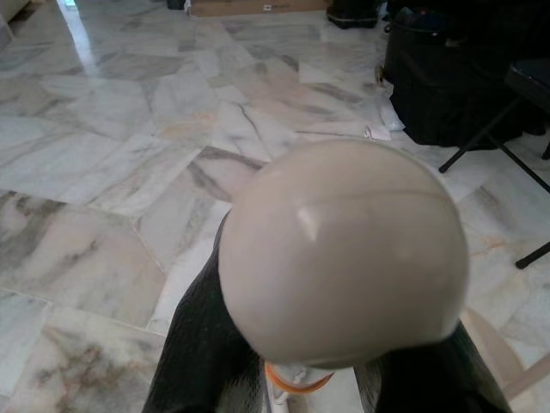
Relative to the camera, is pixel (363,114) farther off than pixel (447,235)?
yes
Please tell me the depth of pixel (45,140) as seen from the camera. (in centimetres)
129.0 cm
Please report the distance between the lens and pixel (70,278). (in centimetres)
89.0 cm
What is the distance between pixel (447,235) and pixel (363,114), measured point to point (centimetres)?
146.0 cm
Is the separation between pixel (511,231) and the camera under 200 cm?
yes
